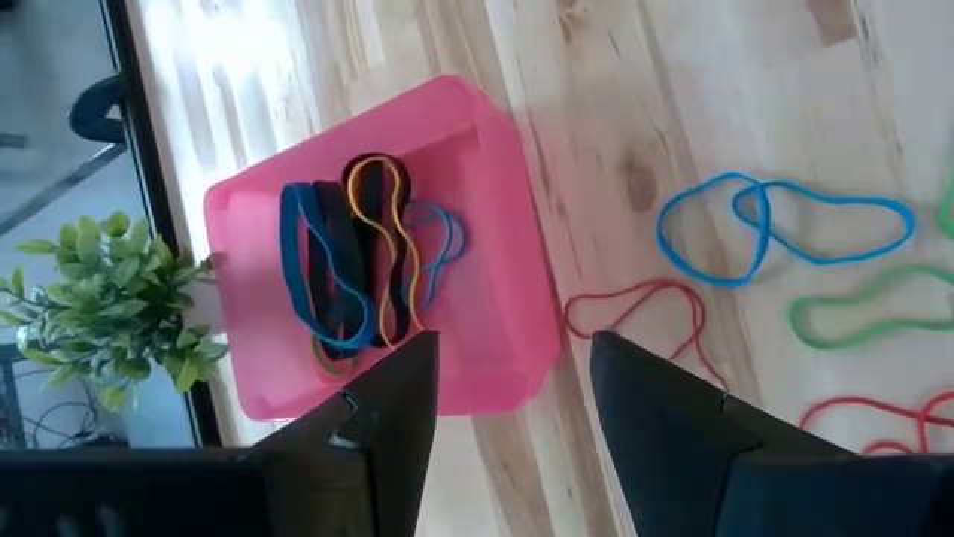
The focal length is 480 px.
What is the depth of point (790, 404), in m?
0.249
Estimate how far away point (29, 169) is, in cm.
265.8
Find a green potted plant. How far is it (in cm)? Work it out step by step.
Location: (105, 330)
Edges: (85, 216), (130, 388)
Apparent size = sqrt((130 - 85)^2 + (388 - 216)^2) = 178 px
Real size: about 14.2 cm
Depth = focal length * real size / apparent size = 480 * 14.2 / 178 = 38.3 cm
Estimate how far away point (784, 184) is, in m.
0.242
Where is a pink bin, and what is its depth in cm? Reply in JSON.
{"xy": [438, 127], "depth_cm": 32.5}
